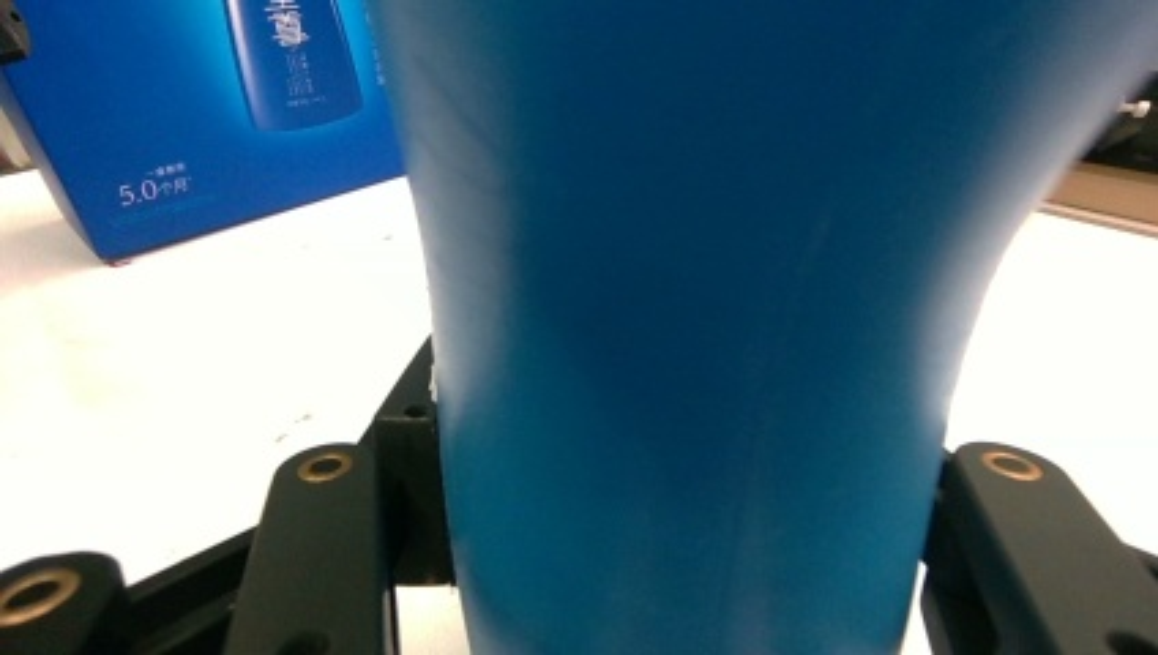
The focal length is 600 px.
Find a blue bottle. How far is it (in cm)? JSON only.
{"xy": [296, 61], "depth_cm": 33.0}
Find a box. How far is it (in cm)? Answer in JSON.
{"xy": [198, 113], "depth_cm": 30.5}
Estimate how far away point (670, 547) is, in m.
0.059
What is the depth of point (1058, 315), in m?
0.246
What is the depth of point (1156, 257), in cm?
28.6
